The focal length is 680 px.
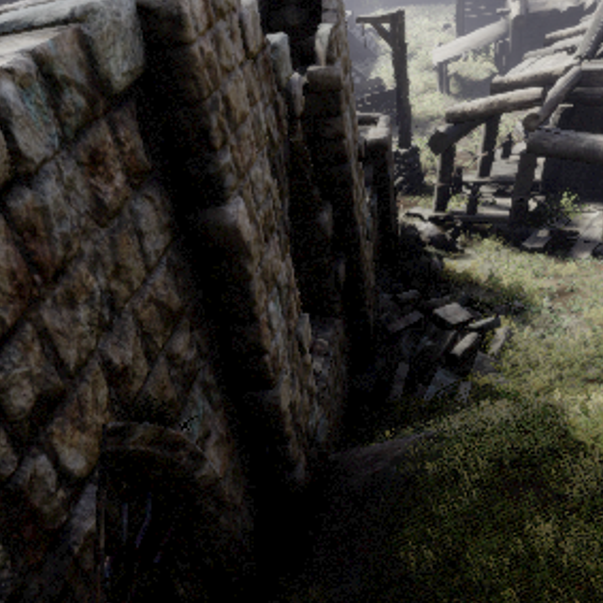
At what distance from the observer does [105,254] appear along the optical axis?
388cm

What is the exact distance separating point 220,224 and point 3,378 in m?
2.34

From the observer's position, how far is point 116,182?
161 inches

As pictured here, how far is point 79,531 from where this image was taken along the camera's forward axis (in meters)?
3.37

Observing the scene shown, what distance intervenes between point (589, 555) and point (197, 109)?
387cm

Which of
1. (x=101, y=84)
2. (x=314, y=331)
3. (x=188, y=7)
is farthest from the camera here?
(x=314, y=331)

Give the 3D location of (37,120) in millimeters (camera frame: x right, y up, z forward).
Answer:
(-1243, 821, 3393)

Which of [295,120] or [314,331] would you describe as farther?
[314,331]

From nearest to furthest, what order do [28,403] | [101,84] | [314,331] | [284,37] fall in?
[28,403]
[101,84]
[284,37]
[314,331]

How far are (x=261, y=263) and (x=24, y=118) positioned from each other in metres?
2.55

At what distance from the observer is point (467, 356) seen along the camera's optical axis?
11989 millimetres

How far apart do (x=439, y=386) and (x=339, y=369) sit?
6.33ft

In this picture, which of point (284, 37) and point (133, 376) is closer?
point (133, 376)

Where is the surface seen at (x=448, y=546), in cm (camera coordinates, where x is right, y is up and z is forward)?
(108, -180, 477)

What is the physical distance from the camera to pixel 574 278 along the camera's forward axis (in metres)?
14.9

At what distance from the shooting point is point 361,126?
1585 centimetres

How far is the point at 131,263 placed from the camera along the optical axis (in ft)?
13.7

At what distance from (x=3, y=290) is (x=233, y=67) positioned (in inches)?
113

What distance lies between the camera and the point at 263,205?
5772mm

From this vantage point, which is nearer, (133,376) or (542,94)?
(133,376)

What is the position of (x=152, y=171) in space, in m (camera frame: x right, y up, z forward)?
(-0.95, 0.79, 4.55)

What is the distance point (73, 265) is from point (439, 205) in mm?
16319

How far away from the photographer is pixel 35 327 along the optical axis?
3197mm
